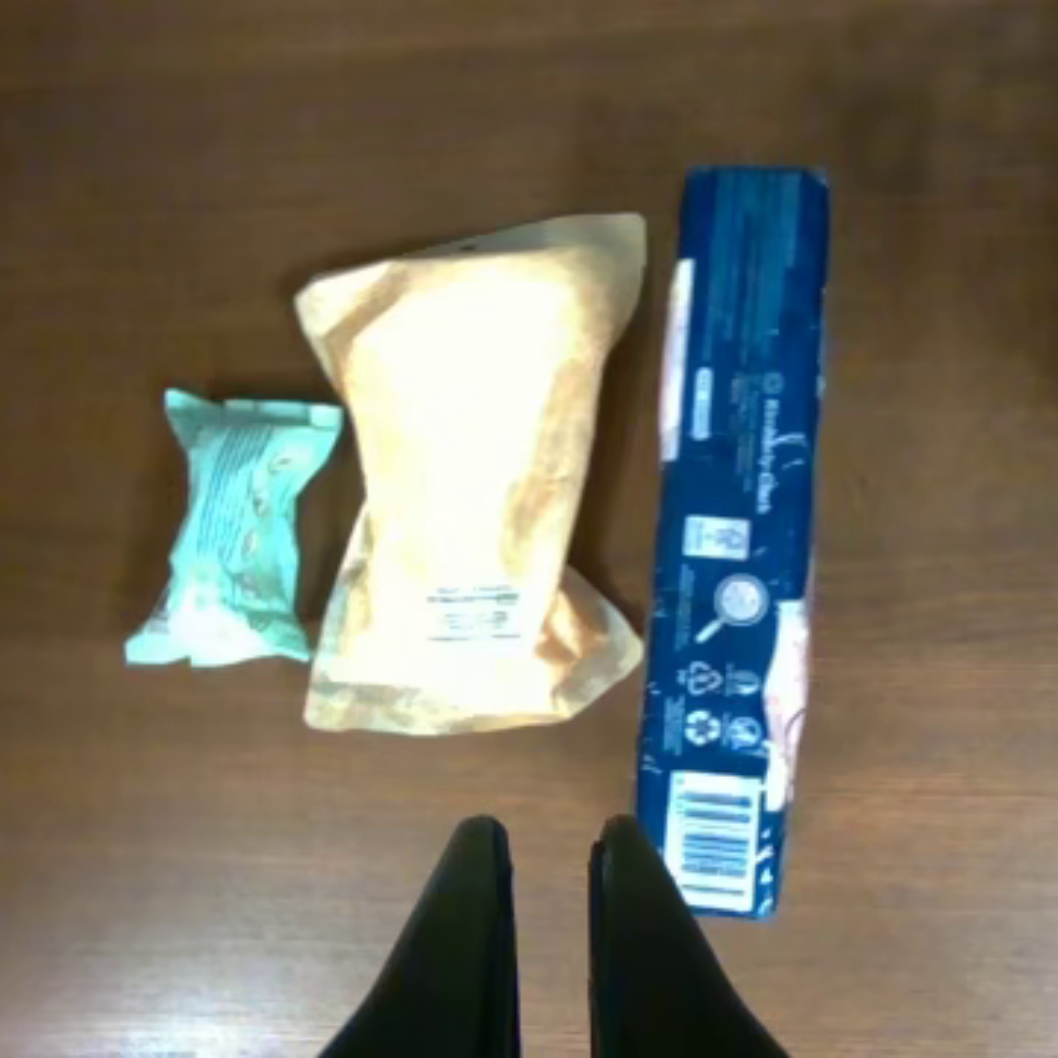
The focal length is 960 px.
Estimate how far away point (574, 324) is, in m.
0.40
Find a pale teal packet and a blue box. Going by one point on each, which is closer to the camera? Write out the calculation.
Pale teal packet: at (254, 442), depth ~ 41.2 cm
Blue box: at (745, 380), depth ~ 33.9 cm
Comparison: 33.9 < 41.2
Answer: blue box
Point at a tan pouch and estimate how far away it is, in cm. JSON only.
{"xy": [462, 333], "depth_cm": 40.1}
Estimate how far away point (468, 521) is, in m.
0.41
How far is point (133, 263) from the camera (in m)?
0.46
